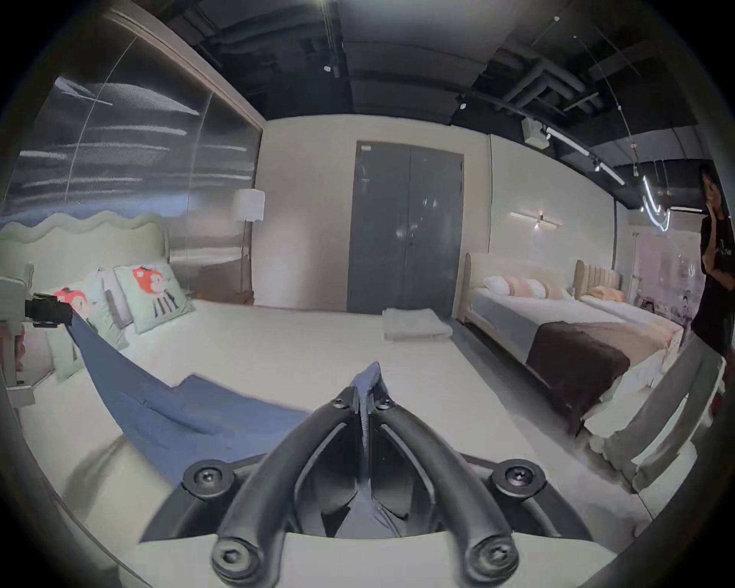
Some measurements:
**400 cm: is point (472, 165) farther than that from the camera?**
no

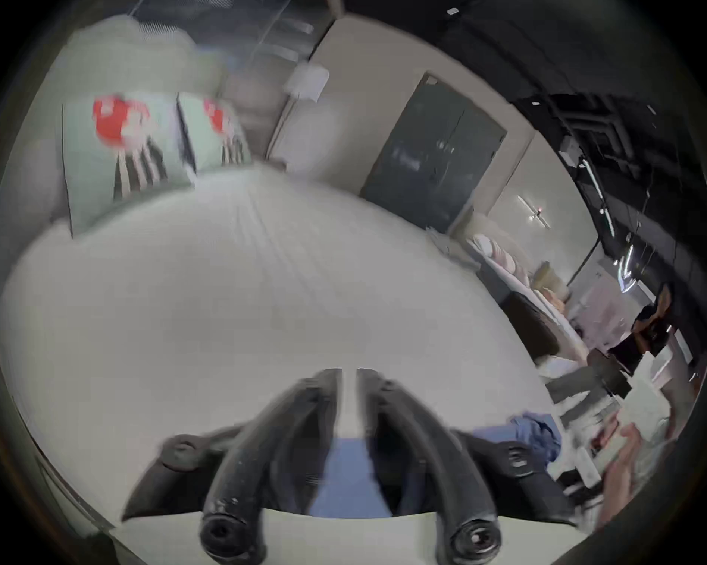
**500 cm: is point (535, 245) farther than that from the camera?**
no

